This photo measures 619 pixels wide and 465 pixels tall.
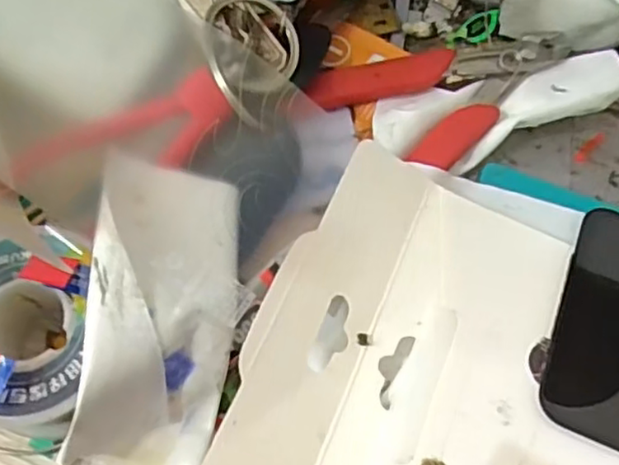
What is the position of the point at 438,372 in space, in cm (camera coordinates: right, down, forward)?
(3.5, 3.9, 18.2)

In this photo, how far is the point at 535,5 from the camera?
22.7 centimetres

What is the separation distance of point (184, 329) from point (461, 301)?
0.261 feet

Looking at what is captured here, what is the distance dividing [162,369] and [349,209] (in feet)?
0.225

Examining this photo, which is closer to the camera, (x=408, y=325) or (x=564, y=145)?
(x=408, y=325)

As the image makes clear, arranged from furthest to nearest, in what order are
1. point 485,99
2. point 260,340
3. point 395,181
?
point 485,99
point 395,181
point 260,340

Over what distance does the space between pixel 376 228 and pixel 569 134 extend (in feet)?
0.282

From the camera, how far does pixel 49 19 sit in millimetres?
202

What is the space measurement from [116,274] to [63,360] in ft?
0.086

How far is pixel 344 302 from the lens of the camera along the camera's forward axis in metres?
0.182

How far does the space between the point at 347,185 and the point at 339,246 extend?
0.018m

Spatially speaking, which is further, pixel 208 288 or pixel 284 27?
pixel 284 27

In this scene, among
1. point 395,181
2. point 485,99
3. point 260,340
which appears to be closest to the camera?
point 260,340

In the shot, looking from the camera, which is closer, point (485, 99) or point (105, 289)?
point (105, 289)

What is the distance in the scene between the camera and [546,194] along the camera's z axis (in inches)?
8.30

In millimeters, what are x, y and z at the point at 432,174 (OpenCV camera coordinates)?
(38, -18, 208)

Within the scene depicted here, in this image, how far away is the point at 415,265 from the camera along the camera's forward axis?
0.195 meters

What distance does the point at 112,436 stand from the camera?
178 millimetres

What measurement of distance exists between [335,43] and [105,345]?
134 mm

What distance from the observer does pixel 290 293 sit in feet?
0.572

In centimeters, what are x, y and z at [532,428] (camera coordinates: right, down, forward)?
(5.9, 5.2, 17.7)

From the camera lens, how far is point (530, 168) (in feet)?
0.736

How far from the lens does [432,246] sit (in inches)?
7.78
